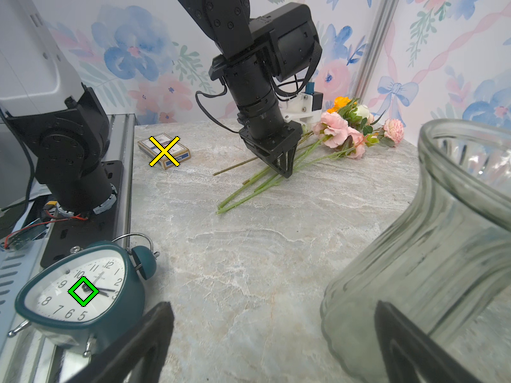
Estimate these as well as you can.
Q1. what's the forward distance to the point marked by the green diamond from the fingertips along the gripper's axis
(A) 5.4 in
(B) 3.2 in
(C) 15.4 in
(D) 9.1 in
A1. B

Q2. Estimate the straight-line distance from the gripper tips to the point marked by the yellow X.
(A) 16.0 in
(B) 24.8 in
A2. A

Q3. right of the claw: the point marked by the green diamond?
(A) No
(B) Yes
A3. A

